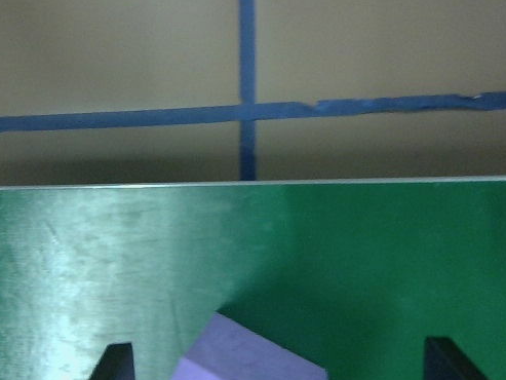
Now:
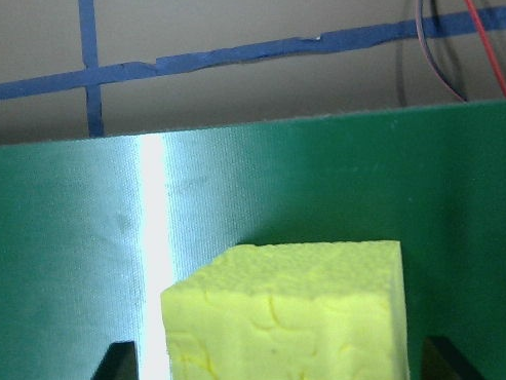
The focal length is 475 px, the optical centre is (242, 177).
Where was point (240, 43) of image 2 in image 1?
[403, 95]
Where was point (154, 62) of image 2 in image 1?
[315, 103]
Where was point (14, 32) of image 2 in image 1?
[162, 62]
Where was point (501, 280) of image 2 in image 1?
out of view
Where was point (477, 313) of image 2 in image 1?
out of view
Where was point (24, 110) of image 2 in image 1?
[168, 138]
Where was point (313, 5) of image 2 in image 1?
[473, 68]
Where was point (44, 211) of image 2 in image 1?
[266, 246]
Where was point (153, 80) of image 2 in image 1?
[312, 121]
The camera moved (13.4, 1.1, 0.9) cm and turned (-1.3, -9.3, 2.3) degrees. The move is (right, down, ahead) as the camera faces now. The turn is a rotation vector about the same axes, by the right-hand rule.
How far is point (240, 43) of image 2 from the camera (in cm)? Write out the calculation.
In image 1: (403, 95)
Lens distortion: small
Without the rotation = (403, 95) rotated by (1.3, 9.3, -2.3) degrees = (492, 69)
Parallax in x = 492 - 240 = 252 px
Pixels from centre = 492 - 242 = 250 px
Depth = (focal length * move right - pixels from centre * move ahead) / parallax = (475 * 13.4 - 250 * 0.9) / 252 = (6365 - 225) / 252 = 6140 / 252 = 24.4 cm
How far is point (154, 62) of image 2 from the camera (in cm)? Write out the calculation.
In image 1: (315, 103)
Lens distortion: small
Without the rotation = (315, 103) rotated by (1.3, 9.3, -2.3) degrees = (394, 84)
Parallax in x = 394 - 154 = 240 px
Pixels from centre = 394 - 242 = 152 px
Depth = (focal length * move right - pixels from centre * move ahead) / parallax = (475 * 13.4 - 152 * 0.9) / 240 = (6365 - 136.8) / 240 = 6228.2 / 240 = 26.0 cm
